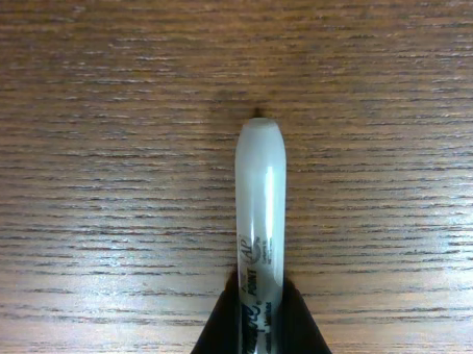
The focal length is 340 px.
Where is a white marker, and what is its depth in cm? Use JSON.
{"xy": [259, 152], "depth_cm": 7.1}
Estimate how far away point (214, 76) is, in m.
0.072
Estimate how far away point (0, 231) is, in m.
0.091
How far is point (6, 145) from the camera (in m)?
0.080
